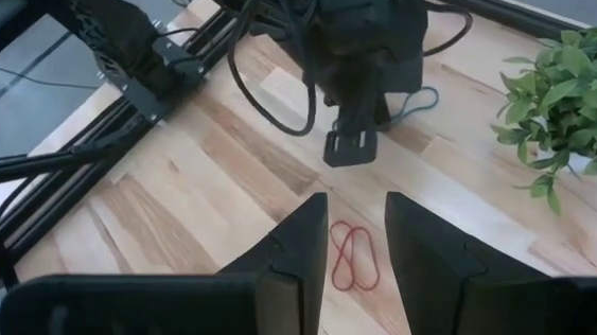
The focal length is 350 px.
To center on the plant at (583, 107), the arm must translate right.
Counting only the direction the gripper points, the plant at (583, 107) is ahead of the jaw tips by 155 mm.
